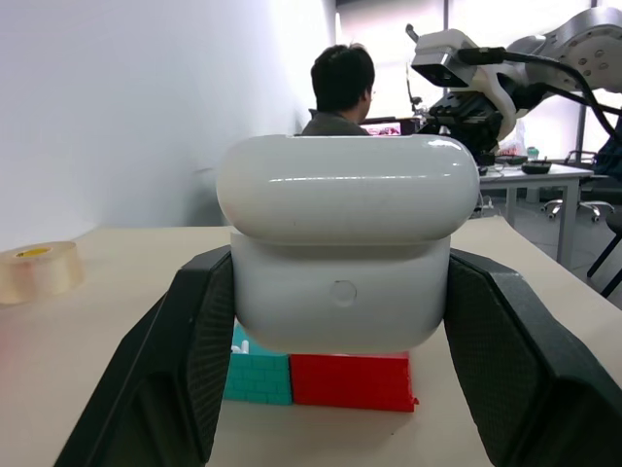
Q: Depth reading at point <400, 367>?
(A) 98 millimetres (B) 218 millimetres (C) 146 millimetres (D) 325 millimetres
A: B
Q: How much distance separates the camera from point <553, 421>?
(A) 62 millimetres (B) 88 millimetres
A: A
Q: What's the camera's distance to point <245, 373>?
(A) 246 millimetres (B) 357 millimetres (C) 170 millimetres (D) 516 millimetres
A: A
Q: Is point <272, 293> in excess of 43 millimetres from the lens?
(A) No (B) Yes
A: B
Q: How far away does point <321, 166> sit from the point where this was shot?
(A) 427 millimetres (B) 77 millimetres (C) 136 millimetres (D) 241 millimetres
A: B
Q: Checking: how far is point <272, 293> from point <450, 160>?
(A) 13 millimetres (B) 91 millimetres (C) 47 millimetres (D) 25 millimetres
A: C
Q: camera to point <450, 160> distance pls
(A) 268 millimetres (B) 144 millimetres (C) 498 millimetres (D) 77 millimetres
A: D
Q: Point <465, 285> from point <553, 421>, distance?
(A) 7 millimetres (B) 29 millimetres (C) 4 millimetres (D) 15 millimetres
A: B
